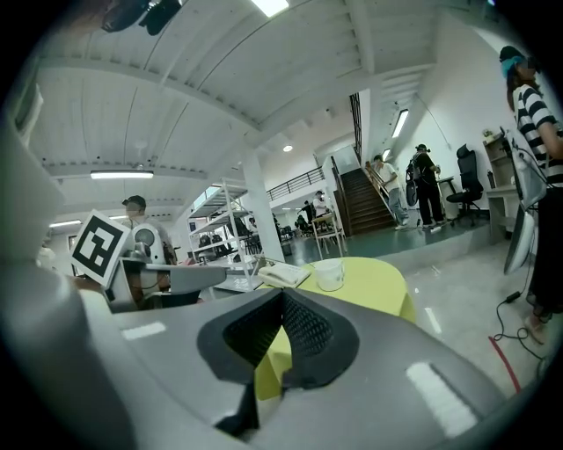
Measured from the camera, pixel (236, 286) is 2.08 metres away.
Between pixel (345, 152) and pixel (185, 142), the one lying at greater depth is pixel (345, 152).
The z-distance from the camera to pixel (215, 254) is 2.96 metres.
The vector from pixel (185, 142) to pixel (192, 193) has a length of 2.06 metres.
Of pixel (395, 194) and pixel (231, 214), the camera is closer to pixel (231, 214).
